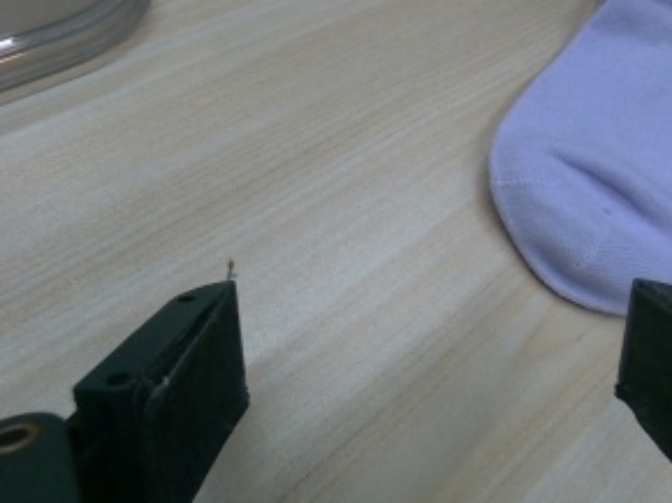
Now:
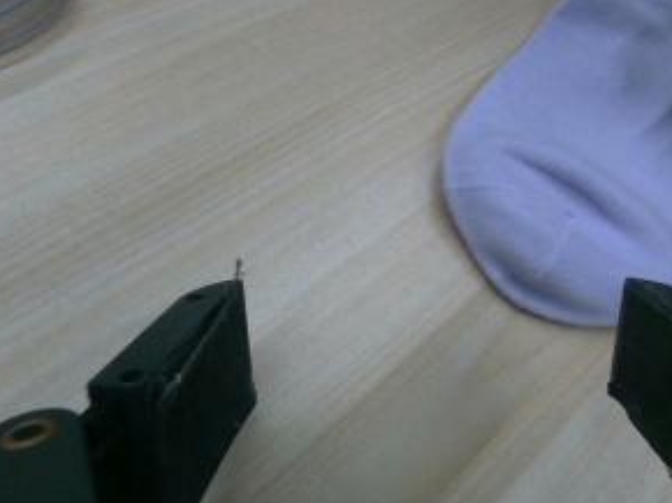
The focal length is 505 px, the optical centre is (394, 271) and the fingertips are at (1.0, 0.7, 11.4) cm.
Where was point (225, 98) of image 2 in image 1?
[287, 101]
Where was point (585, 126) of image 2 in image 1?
[620, 129]
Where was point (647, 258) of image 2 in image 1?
out of view
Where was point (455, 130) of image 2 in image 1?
[499, 132]
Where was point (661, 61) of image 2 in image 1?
out of view
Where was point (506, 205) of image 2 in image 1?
[549, 201]
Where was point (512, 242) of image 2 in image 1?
[557, 236]
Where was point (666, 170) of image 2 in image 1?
out of view
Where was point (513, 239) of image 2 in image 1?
[557, 233]
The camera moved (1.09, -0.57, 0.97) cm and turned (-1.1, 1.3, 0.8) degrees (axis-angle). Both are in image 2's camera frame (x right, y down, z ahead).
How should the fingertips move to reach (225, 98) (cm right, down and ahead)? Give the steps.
In image 1: (287, 101)
Lens distortion: small
With the camera's turn undone = (287, 101) rotated by (1.1, -1.3, -0.8) degrees = (272, 91)
Shift in x = 272 - 225 = 47 px
Pixels from centre = 272 - 394 = -122 px
Depth = (focal length · move right - pixels from centre · move ahead) / shift = (505 · 1.09 - (-122) · 0.97) / 47 = (550.45 - (-118.34)) / 47 = 668.79 / 47 = 14.2 cm
Right of the camera = (x - centre x) · depth / focal length = (225 - 394) · 14.2 / 505 = -4.8 cm
Down from the camera = (y - centre y) · depth / focal length = (98 - 271) · 14.2 / 505 = -4.9 cm
Offset = (right, down, depth) - fingertips = (-4.8, -4.9, 14.2) - (1.0, 0.7, 11.4) = (-5.8, -5.6, 2.8) cm
Would the fingertips close on that exact spot? no
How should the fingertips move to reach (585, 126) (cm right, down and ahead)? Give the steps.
In image 1: (620, 129)
Lens distortion: small
With the camera's turn undone = (620, 129) rotated by (1.1, -1.3, -0.8) degrees = (606, 117)
Shift in x = 606 - 585 = 21 px
Pixels from centre = 606 - 394 = 212 px
Depth = (focal length · move right - pixels from centre · move ahead) / shift = (505 · 1.09 - 212 · 0.97) / 21 = (550.45 - 205.64) / 21 = 344.81 / 21 = 16.4 cm
Right of the camera = (x - centre x) · depth / focal length = (585 - 394) · 16.4 / 505 = 6.2 cm
Down from the camera = (y - centre y) · depth / focal length = (126 - 271) · 16.4 / 505 = -4.7 cm
Offset = (right, down, depth) - fingertips = (6.2, -4.7, 16.4) - (1.0, 0.7, 11.4) = (5.2, -5.4, 5.0) cm
Would the fingertips close on that exact spot? no
